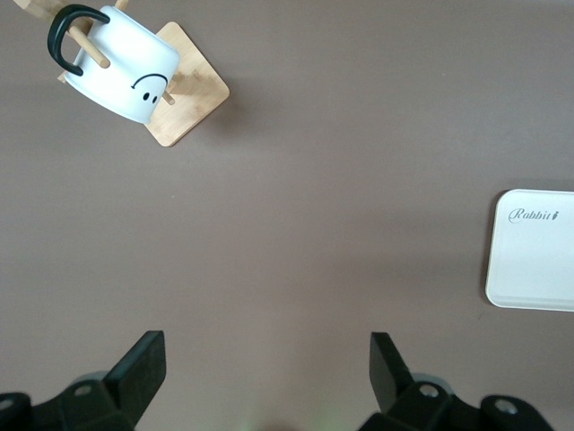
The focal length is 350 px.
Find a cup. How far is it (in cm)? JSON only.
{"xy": [130, 87], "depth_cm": 35.0}
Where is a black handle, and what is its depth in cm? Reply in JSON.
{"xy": [65, 22], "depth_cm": 30.9}
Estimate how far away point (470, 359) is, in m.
0.673
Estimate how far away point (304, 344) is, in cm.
68.3
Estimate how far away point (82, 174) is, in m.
0.655
